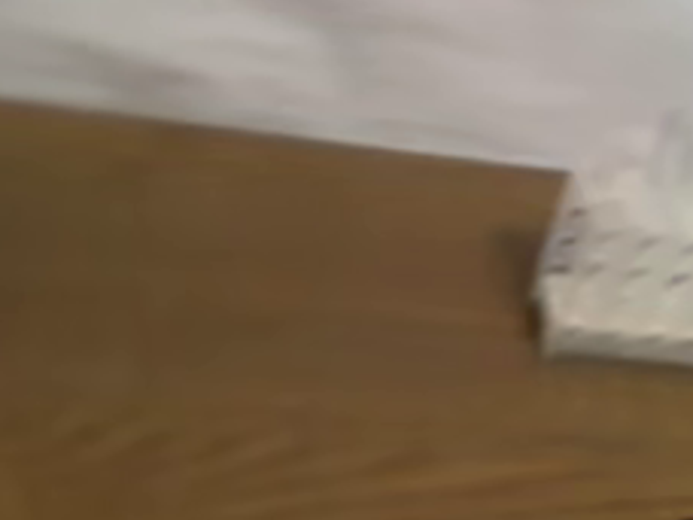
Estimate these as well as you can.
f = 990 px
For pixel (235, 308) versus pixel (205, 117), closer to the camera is pixel (235, 308).
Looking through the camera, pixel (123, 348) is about 48.2 centimetres away.
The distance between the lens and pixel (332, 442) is 45.5 centimetres.
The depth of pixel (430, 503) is 43.8 centimetres.
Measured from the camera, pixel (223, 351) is 49.0 centimetres away.
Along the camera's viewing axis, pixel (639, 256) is 47.9 centimetres out.
